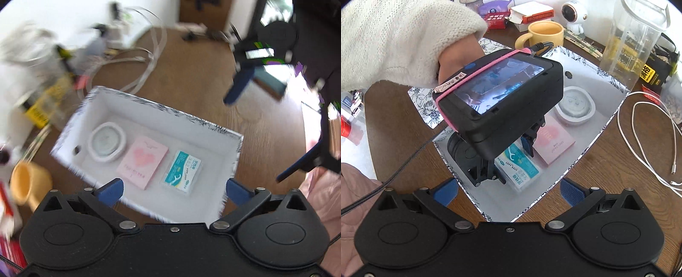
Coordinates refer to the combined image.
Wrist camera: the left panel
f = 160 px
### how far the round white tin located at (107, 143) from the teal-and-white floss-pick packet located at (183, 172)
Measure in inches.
Around 5.7 inches, point to point.

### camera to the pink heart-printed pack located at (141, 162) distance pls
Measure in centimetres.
Looks like 26.7 centimetres.

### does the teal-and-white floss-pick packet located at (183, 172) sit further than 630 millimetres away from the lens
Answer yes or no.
No

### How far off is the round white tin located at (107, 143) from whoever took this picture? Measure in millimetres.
About 273 millimetres from the camera.

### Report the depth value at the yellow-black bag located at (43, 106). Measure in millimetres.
I'd estimate 230 millimetres.

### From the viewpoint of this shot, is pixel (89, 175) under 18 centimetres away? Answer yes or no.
No

